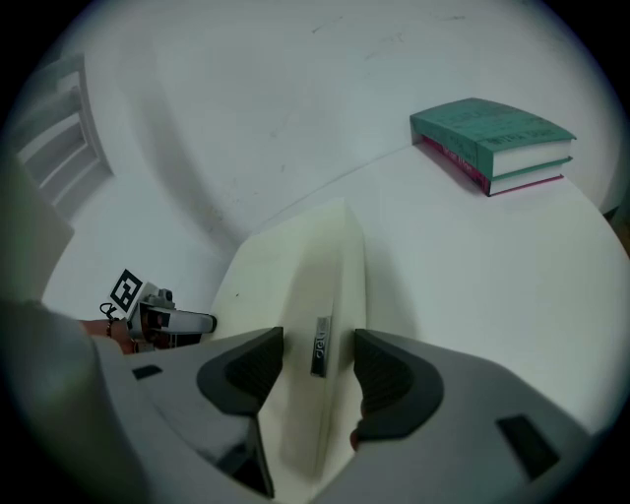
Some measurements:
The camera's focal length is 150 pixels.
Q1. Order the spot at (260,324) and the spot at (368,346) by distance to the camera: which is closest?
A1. spot at (368,346)

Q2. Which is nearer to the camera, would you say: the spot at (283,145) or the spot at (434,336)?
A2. spot at (434,336)

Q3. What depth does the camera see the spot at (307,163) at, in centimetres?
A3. 34.6

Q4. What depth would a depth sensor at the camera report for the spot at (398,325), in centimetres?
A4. 12.2

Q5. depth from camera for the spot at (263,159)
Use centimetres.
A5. 34.9

